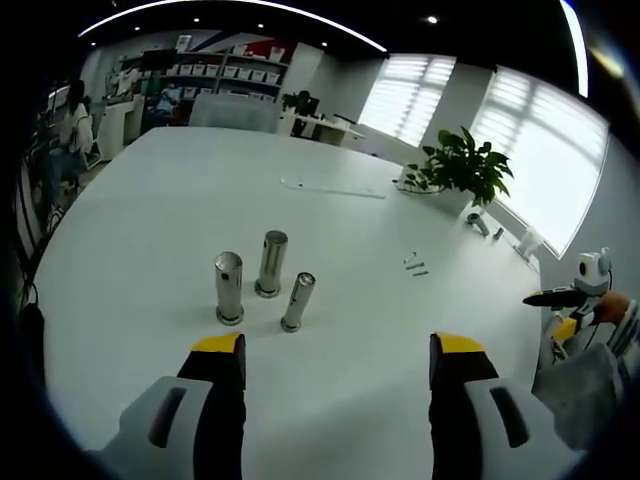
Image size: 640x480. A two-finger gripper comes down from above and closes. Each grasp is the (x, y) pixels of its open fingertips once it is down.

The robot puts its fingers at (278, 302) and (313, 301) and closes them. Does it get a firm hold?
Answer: Yes

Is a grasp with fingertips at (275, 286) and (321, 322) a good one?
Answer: Yes

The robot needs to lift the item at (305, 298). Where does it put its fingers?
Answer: [[276, 296], [318, 312]]

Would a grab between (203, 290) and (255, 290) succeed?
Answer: Yes

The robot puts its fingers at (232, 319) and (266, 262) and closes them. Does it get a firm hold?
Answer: No

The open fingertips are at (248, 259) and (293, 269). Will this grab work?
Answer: Yes

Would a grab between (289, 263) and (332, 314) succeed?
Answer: No

